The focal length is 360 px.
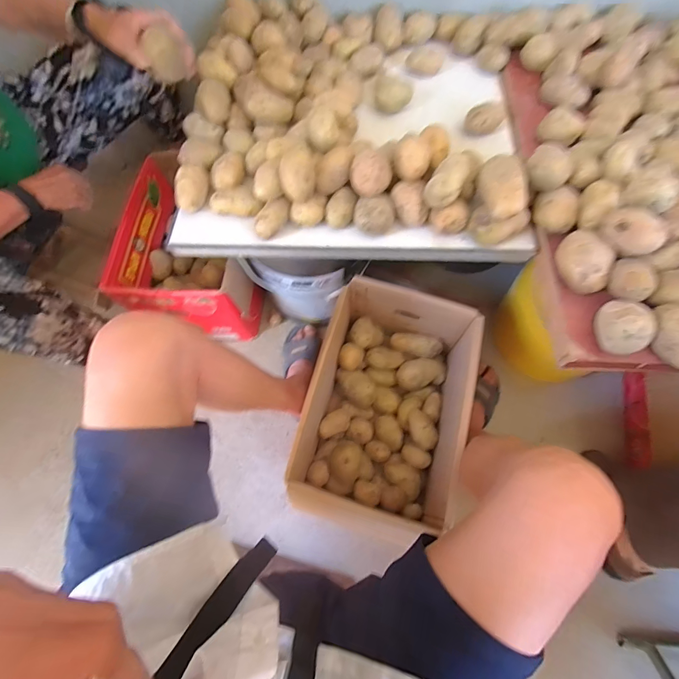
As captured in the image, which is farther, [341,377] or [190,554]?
[341,377]

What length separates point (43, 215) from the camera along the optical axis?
2.025 ft

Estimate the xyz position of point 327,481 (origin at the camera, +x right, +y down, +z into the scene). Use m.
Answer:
(-0.026, 0.301, 0.759)

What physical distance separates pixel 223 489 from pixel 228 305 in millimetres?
414

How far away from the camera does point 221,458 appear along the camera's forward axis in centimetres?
84.0

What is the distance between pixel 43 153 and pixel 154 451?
74.9 cm

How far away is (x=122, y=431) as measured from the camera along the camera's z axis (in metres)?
0.405

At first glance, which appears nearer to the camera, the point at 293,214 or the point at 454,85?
the point at 293,214

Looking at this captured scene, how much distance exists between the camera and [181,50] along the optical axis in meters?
0.502

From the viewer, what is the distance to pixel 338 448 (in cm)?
75.0

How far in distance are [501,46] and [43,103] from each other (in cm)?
92.9

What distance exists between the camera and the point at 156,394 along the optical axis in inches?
16.94

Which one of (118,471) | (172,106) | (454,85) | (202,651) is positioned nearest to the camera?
(202,651)

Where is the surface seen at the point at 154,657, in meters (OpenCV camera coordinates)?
(-0.174, 0.299, 0.339)

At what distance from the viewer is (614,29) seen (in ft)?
2.326

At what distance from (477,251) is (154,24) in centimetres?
55.1

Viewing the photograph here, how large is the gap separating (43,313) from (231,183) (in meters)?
0.388

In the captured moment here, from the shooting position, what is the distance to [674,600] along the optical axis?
70.6cm

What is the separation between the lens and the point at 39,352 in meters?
0.631

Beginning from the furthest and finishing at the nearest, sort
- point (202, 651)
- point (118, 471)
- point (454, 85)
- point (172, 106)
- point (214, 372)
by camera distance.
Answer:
point (172, 106) → point (454, 85) → point (214, 372) → point (118, 471) → point (202, 651)

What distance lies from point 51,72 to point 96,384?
740mm

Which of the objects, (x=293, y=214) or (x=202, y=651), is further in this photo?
(x=293, y=214)

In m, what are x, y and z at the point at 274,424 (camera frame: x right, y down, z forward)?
(-0.158, 0.206, 0.874)
